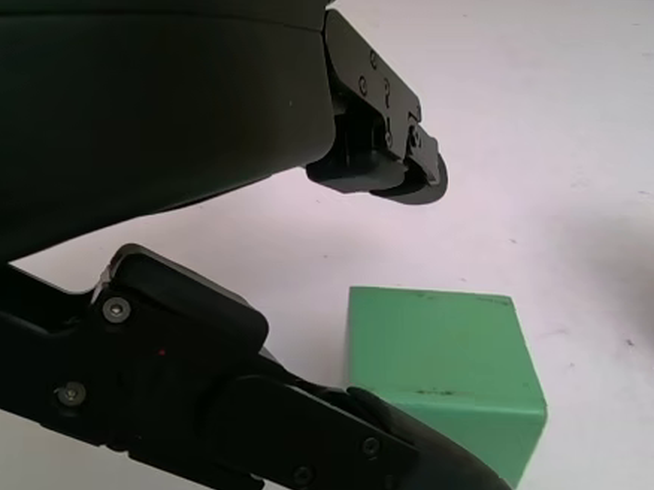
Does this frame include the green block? Yes
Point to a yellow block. I don't see any yellow block in this image.
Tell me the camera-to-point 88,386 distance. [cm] 7.6 centimeters
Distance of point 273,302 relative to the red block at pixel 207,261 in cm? I'd need a view that shows the red block, and this one doesn't.
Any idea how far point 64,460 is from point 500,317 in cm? 13.9 centimeters
